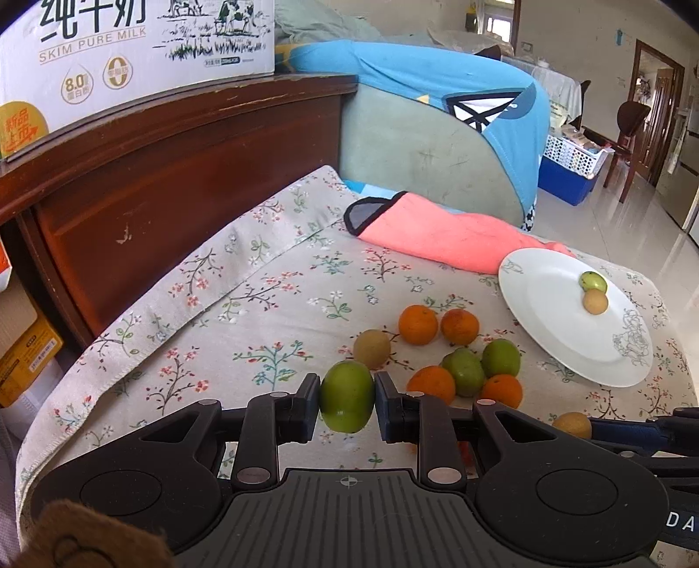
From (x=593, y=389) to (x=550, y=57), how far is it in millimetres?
4856

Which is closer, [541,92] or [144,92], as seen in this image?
[144,92]

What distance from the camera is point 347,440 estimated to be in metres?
0.19

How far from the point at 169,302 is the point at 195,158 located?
0.13 meters

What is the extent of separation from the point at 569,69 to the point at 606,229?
3.41 m

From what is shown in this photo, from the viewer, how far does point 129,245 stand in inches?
8.87

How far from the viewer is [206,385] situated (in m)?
0.21

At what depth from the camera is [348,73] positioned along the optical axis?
0.41 m

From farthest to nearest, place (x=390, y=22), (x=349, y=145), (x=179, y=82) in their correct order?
1. (x=390, y=22)
2. (x=349, y=145)
3. (x=179, y=82)

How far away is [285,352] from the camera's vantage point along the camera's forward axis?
24.1cm

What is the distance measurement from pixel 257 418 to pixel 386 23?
1.52 metres

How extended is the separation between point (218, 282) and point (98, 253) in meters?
0.11

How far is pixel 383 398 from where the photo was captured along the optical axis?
11.3 centimetres

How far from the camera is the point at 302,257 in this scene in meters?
0.34

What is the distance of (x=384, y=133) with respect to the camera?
462 mm

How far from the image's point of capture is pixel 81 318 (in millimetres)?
207

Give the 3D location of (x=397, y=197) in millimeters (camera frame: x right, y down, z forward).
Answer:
(56, -124, 370)

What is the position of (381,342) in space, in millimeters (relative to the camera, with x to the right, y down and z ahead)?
(22, 28, 227)

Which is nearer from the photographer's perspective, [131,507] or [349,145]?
[131,507]

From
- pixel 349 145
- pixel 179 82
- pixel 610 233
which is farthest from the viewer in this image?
pixel 610 233

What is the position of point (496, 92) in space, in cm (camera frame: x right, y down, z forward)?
(20.0, -28.8, 34.7)

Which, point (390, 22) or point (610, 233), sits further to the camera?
point (610, 233)

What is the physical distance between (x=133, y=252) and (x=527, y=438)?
29.3 centimetres
